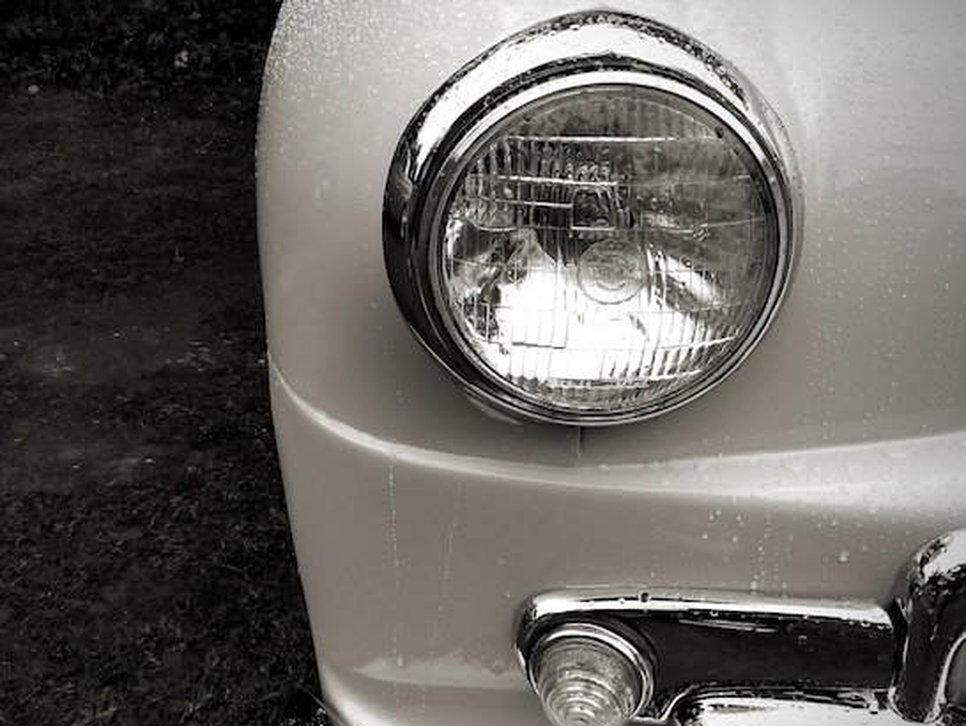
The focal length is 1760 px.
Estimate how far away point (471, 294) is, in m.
0.869
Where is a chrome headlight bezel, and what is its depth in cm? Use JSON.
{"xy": [536, 84], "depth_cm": 83.6}
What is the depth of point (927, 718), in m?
0.918
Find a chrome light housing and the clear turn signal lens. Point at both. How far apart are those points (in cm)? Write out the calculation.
Chrome light housing: at (593, 222), depth ≈ 85.7 cm
Clear turn signal lens: at (590, 682), depth ≈ 93.3 cm
Difference in the image plane ≈ 23.5 cm
Depth difference = 93.3 - 85.7 = 7.6 cm
Distance = √(difference in the image plane² + depth difference²) = √(23.5² + 7.6²) = 24.7 cm
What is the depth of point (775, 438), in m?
0.918
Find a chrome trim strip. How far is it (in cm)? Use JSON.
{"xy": [726, 640], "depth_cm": 92.3}
